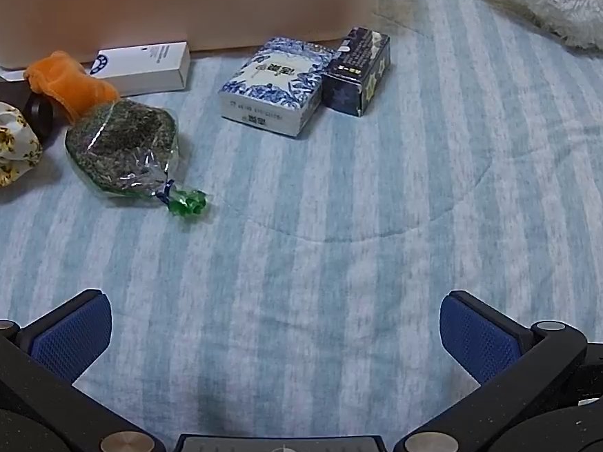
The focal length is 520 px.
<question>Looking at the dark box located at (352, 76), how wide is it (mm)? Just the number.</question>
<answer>28</answer>
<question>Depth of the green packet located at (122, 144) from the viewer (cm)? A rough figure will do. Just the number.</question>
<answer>24</answer>
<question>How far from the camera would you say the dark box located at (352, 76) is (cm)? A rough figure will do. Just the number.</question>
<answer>27</answer>
